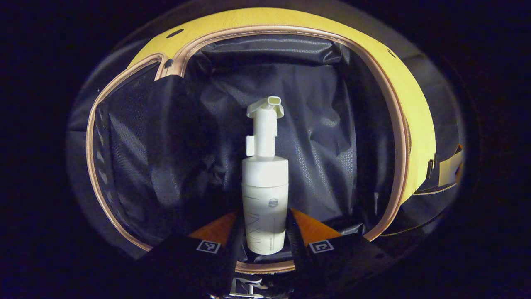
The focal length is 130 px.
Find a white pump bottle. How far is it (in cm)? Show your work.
Location: (264, 181)
Opposite edges: (242, 175), (288, 175)
Size in pixels = 288 - 242 = 46 px
Physical size ≈ 3.6 cm
Depth = focal length × physical size / size in pixels = 130 × 3.6 / 46 = 10.2 cm
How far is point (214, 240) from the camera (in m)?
0.065
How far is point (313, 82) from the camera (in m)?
0.161
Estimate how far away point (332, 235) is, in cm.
6.8
